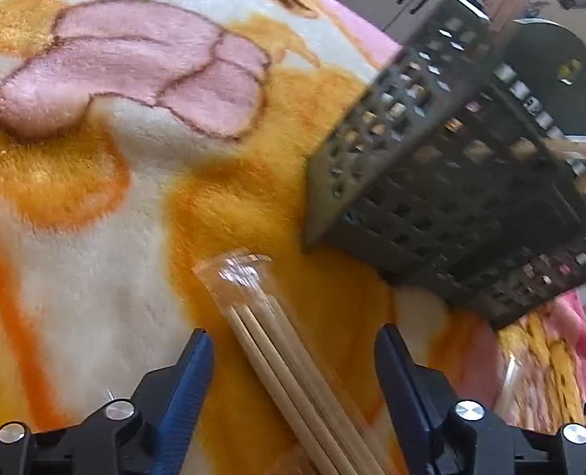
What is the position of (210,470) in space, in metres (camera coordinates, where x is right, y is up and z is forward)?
(-0.025, -0.071, 0.099)

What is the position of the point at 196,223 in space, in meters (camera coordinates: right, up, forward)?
(-0.037, 0.006, 0.144)

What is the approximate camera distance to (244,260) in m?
0.149

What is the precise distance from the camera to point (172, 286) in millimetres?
126

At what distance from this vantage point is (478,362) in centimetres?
20.6

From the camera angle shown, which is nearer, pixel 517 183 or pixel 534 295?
pixel 517 183

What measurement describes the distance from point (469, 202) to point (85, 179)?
154 millimetres

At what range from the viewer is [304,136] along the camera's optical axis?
22.0 cm

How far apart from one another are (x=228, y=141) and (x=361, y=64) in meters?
0.238

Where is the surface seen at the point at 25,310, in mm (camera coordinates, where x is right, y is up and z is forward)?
(-80, -21, 92)

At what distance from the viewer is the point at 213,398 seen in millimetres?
114

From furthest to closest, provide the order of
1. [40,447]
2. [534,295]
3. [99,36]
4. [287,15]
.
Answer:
[287,15] → [534,295] → [99,36] → [40,447]

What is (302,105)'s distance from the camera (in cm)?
23.9

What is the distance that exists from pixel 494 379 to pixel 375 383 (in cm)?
11.2

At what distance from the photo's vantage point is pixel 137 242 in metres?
0.126

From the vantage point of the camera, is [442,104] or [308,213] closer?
[442,104]

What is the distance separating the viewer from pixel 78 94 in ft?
0.453

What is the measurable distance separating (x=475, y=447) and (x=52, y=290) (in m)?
0.120

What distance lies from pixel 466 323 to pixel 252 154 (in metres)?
0.164

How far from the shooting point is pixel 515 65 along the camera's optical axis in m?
0.163

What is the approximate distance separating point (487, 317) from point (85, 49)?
0.292 metres

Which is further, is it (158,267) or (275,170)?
(275,170)

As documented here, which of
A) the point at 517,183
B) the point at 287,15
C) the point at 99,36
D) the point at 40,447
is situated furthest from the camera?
the point at 287,15
